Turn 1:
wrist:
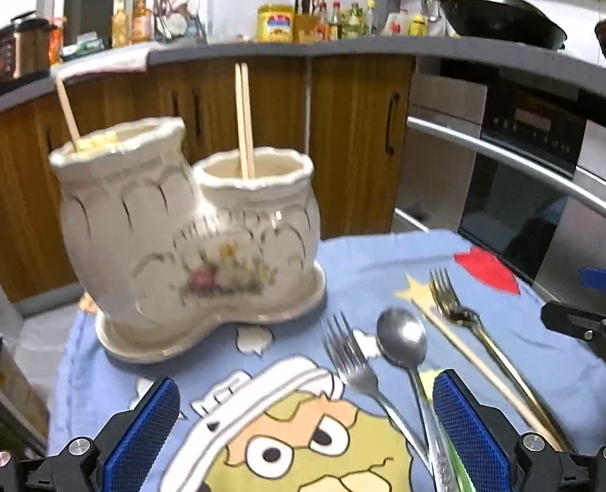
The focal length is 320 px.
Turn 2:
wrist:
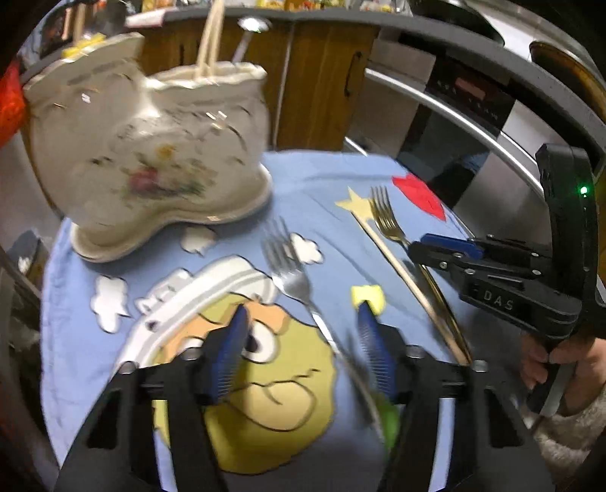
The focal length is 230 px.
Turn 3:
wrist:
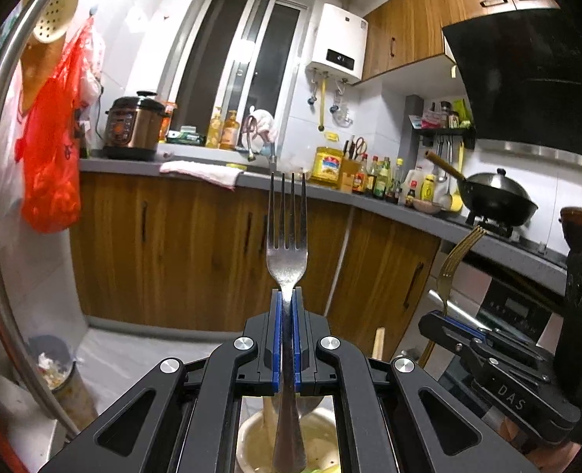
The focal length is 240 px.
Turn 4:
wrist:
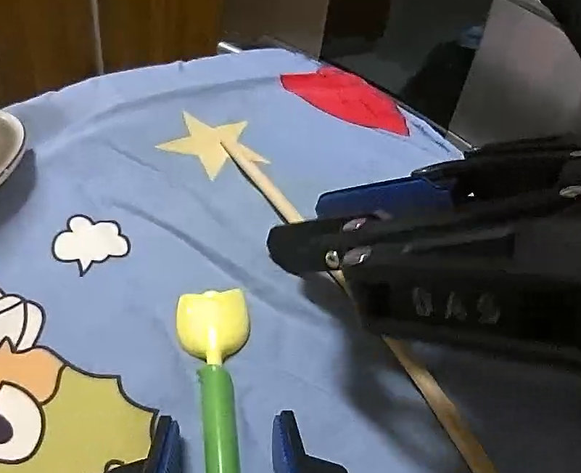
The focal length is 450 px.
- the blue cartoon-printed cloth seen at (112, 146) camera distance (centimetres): 21
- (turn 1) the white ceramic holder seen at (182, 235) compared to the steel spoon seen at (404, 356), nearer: white ceramic holder
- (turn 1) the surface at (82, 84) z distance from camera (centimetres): 69
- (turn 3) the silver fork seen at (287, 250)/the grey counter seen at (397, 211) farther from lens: grey counter
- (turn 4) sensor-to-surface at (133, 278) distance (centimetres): 16
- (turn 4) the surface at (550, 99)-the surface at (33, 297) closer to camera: surface at (33, 297)
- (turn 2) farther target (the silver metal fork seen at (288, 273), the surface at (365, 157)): surface at (365, 157)
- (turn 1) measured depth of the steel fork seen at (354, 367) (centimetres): 21
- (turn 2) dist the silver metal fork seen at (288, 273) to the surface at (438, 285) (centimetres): 13
